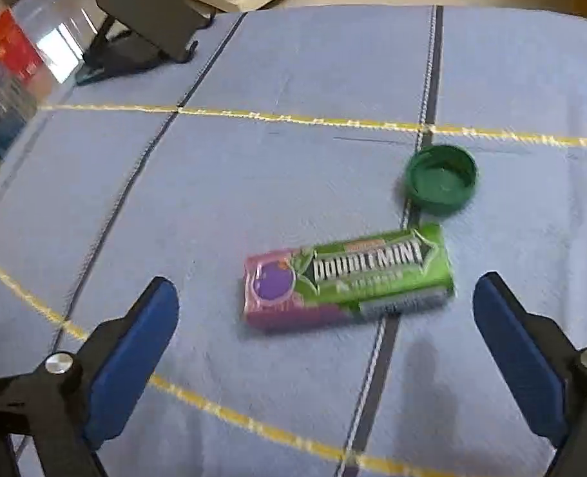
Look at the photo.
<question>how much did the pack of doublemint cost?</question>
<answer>i can't tell what it cost from the photo.</answer>
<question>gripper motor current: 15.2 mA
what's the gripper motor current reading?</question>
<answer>15.2 mA</answer>
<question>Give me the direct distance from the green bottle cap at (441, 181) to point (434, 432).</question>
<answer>11.3 centimetres</answer>
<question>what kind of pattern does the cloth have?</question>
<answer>crossing yellow and dark lines</answer>
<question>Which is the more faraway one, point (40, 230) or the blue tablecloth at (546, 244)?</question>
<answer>Point (40, 230) is the more distant one.</answer>
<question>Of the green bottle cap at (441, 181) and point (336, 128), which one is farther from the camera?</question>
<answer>Point (336, 128) is more distant.</answer>
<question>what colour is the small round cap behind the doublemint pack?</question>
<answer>the cap is dark green.</answer>
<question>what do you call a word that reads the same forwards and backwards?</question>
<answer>it's called a palindrome.</answer>
